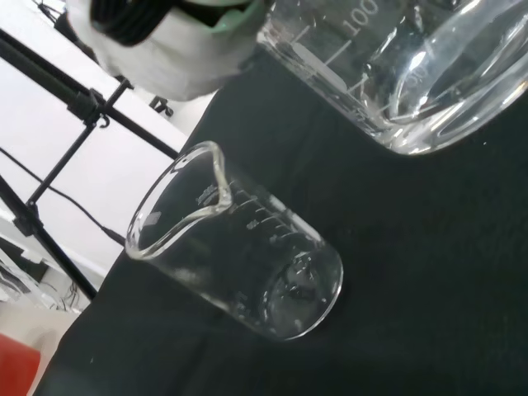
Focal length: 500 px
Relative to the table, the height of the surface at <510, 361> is 0.0 inches.
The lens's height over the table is 6.8 inches.
